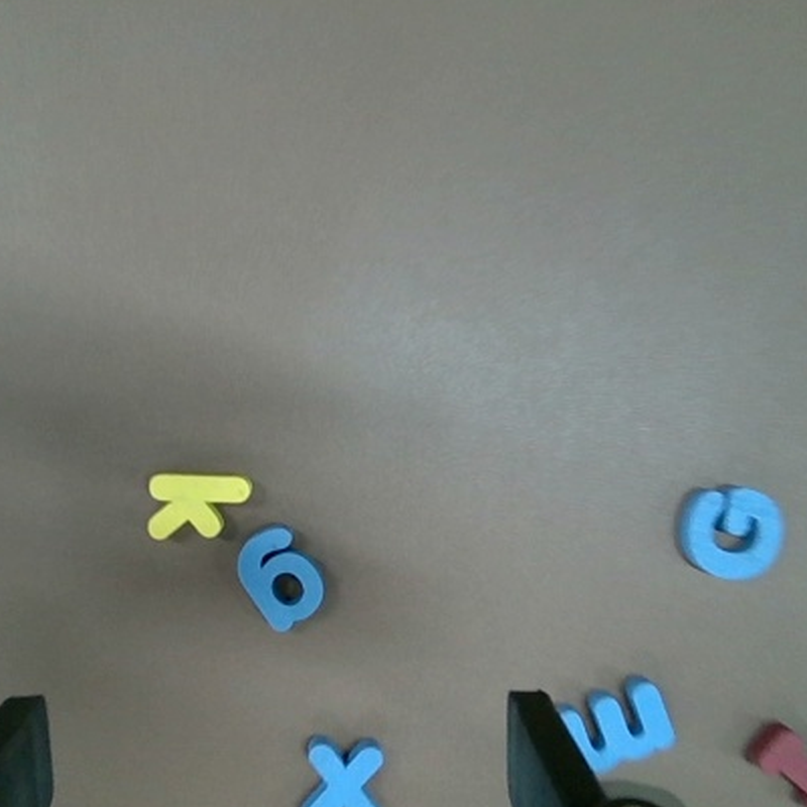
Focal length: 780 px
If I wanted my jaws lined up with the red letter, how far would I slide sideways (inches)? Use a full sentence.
Compared with the fingertips, the red letter sits off to the side by 6.7 inches to the right.
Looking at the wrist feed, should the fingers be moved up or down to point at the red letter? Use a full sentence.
To aim directly at the red letter, the end effector must shift, in its own camera frame, down.
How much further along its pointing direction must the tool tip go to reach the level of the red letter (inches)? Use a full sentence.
The remaining forward travel before the fingers are even with the red letter is 3.6 inches.
